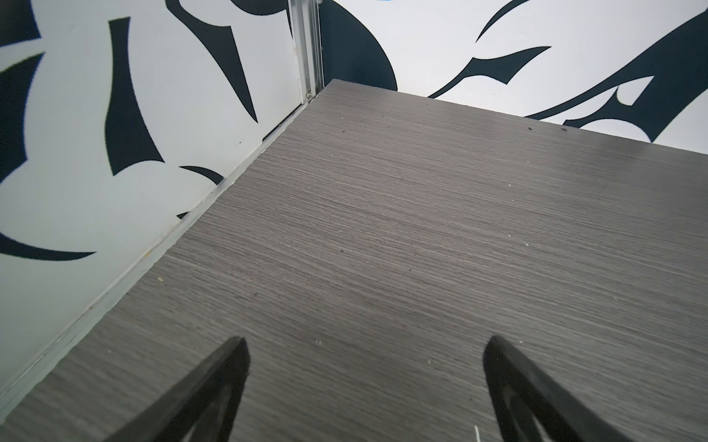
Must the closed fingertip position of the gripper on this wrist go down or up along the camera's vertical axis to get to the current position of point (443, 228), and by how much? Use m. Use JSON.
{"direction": "up", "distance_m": 0.035}

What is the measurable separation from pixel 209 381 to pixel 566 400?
0.324 feet

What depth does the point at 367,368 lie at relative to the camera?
156 millimetres

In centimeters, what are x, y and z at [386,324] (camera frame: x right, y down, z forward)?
(1.7, 7.5, 17.5)

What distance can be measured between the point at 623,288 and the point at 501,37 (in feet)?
1.072

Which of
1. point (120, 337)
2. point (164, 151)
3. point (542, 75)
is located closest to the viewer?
point (120, 337)

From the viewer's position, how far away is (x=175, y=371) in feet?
0.497

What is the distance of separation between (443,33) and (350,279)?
1.209 ft

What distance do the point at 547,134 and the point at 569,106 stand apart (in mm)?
64

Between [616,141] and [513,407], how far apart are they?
17.63 inches

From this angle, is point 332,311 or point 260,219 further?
point 260,219

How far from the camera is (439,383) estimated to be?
0.153m

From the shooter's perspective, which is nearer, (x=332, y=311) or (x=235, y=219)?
(x=332, y=311)

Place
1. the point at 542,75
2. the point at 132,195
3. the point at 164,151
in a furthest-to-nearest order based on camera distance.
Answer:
the point at 542,75 → the point at 164,151 → the point at 132,195

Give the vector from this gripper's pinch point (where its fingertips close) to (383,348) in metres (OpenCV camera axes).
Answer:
(0.015, 0.035, 0.070)

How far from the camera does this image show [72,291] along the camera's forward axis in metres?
0.203

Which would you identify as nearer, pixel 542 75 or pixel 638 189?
pixel 638 189

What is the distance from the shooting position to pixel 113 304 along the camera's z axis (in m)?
0.179

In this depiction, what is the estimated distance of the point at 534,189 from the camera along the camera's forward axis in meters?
0.277

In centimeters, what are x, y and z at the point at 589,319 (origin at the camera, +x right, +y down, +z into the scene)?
(16.7, 7.6, 18.3)

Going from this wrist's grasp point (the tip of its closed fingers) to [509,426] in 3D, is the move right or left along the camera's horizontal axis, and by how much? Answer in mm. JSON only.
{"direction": "right", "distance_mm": 48}

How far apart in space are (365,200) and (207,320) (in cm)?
16.1

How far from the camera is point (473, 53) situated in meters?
0.372

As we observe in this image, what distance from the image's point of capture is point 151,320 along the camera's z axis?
0.558 feet

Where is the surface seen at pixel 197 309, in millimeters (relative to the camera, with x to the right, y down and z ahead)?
(-118, 66, 176)

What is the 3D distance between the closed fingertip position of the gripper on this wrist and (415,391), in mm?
83

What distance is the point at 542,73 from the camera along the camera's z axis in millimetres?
360
